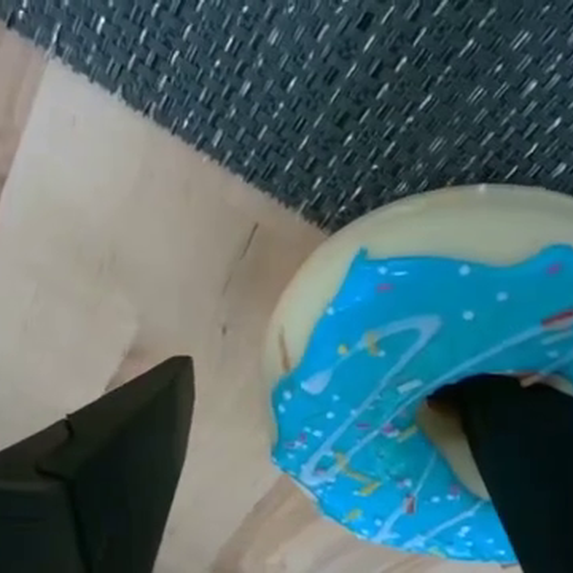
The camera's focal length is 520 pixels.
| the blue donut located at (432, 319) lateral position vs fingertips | right 0.015 m |
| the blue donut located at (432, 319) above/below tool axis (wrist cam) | up 0.022 m |
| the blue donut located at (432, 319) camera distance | 0.086 m |
